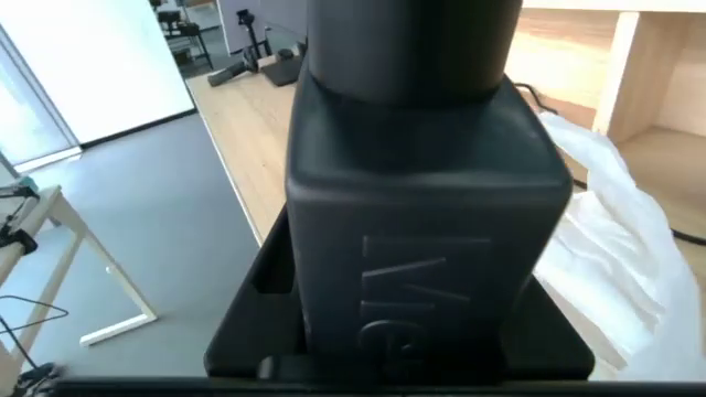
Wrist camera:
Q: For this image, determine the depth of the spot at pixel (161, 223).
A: Roughly 2.1m.
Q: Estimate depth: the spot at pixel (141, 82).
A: Roughly 3.4m.
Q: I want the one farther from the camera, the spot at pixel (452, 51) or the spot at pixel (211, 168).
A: The spot at pixel (211, 168).
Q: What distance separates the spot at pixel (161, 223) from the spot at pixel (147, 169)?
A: Roughly 0.9m.
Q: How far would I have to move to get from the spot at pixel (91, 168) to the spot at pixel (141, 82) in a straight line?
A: Roughly 0.9m.
